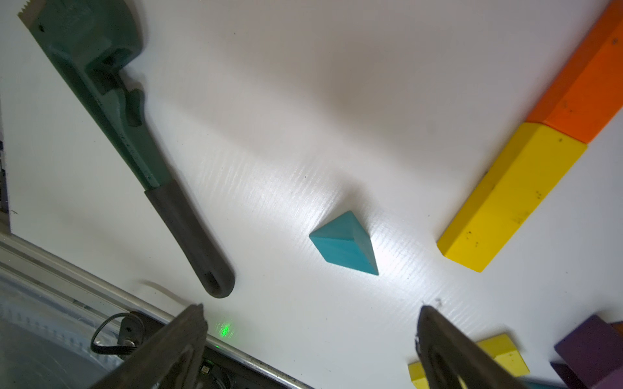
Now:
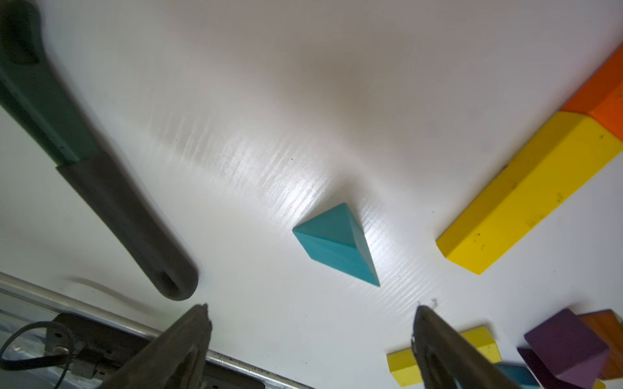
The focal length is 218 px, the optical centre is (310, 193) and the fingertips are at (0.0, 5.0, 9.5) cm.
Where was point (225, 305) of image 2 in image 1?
[256, 306]
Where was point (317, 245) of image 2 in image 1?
[328, 245]
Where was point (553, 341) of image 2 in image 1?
[587, 353]
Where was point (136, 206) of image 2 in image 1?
[192, 219]
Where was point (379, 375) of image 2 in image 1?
[400, 384]
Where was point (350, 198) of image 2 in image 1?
[355, 206]
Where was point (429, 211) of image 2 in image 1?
[425, 214]
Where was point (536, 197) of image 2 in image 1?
[516, 196]
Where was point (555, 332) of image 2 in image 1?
[587, 342]
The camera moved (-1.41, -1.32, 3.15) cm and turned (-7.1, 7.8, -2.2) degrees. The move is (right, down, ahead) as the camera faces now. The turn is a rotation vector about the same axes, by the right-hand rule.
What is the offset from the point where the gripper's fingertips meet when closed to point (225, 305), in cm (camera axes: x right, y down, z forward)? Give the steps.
Same point in image 1: (256, 306)
Lens distortion: small
Corrected for the turn = (256, 306) rotated by (7.1, -7.8, 2.2) degrees = (223, 275)
Parallax in y = 275 - 305 = -30 px
Pixels from centre = 275 - 193 = 82 px
Depth = (focal length * move down - pixels from centre * move ahead) / parallax = (218 * (-1.32) - 82 * 3.15) / (-30) = (-287.76 - 258.3) / (-30) = -546.06 / (-30) = 18.2 cm
Right of the camera ≈ -7.1 cm
Down from the camera ≈ 8.7 cm
From the fingertips = (right, down, depth) - fingertips = (-7.1, 8.7, 18.2) - (0.0, 5.0, 9.5) = (-7.1, 3.7, 8.7) cm
Is that point where the fingertips would close? no
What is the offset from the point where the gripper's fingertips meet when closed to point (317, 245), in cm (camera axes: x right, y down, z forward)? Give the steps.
Same point in image 1: (328, 245)
Lens distortion: small
Corrected for the turn = (328, 245) rotated by (7.1, -7.8, 2.2) degrees = (297, 217)
Parallax in y = 217 - 245 = -28 px
Pixels from centre = 217 - 193 = 24 px
Depth = (focal length * move down - pixels from centre * move ahead) / parallax = (218 * (-1.32) - 24 * 3.15) / (-28) = (-287.76 - 75.6) / (-28) = -363.36 / (-28) = 13.0 cm
Right of the camera ≈ 0.4 cm
Down from the camera ≈ 2.9 cm
From the fingertips = (right, down, depth) - fingertips = (0.4, 2.9, 13.0) - (0.0, 5.0, 9.5) = (0.4, -2.1, 3.5) cm
Is that point where the fingertips would close? no
